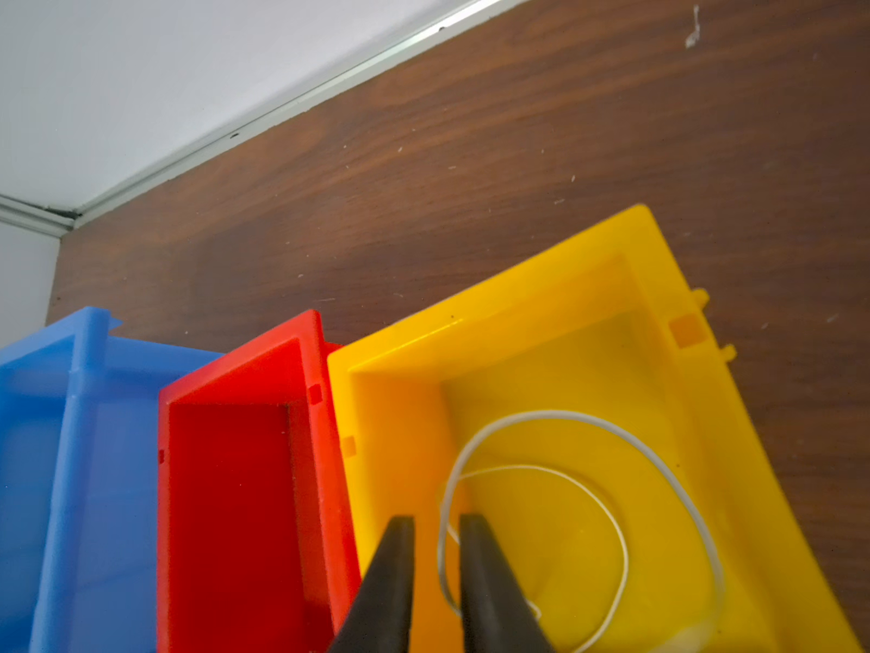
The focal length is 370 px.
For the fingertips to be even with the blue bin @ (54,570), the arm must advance 3.4 centimetres.
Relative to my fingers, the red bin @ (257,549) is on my left.
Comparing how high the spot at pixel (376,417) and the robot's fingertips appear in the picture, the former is higher.
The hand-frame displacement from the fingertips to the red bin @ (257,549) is 9.6 centimetres left, 11.6 centimetres down and 7.4 centimetres forward.
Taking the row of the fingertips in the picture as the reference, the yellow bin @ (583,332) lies above it.
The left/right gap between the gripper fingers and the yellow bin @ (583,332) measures 7.5 centimetres right.
